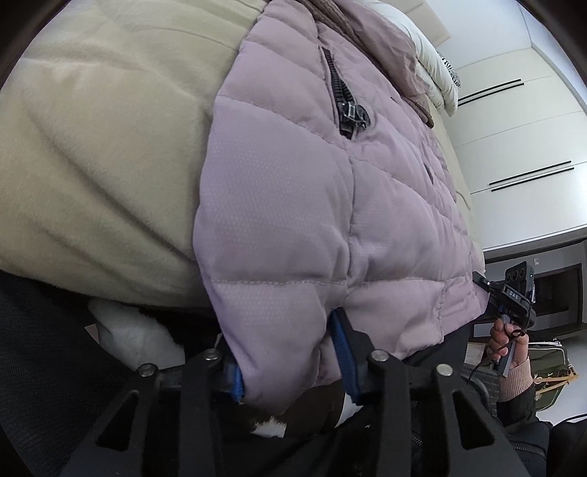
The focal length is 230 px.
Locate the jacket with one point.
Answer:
(293,205)

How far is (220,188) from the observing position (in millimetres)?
82

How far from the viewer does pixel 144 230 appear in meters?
0.074

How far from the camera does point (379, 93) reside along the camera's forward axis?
0.606 ft

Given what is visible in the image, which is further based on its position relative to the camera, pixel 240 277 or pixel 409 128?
pixel 409 128

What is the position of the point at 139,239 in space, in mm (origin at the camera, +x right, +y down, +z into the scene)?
(-61, -6, 73)

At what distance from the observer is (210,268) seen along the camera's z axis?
0.080 metres

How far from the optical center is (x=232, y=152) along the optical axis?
0.274 feet

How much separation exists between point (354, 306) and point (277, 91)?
5.25 inches

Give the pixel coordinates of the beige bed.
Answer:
[91,165]

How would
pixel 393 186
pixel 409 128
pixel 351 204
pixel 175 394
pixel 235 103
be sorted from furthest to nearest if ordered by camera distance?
1. pixel 409 128
2. pixel 393 186
3. pixel 351 204
4. pixel 235 103
5. pixel 175 394

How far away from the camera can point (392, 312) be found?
0.139m

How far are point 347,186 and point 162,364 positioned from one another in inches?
5.82

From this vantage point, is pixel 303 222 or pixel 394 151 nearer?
pixel 303 222

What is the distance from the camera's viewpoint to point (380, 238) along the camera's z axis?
0.435 feet

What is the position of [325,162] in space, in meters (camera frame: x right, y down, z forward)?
(0.016, -0.048, 0.110)

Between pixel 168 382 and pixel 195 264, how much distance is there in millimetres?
50

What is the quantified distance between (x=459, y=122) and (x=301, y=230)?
7.371ft

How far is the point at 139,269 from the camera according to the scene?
0.077 m
